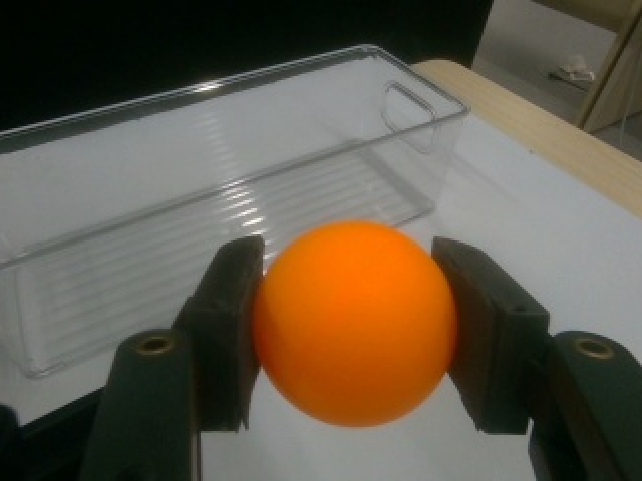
### Figure out whether the orange ball or the point at (x=19, y=335) is nearer the camera. Answer "unknown" if you can't see it.
The orange ball sits closer.

